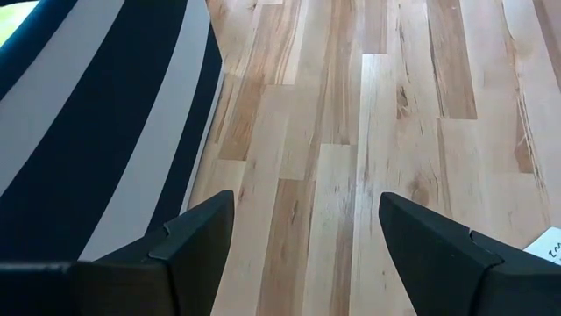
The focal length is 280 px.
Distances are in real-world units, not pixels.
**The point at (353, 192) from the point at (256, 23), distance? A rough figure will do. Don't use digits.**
Thirty-one centimetres

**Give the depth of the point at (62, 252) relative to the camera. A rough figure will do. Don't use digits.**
Fifteen centimetres

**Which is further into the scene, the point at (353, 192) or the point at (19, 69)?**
The point at (353, 192)

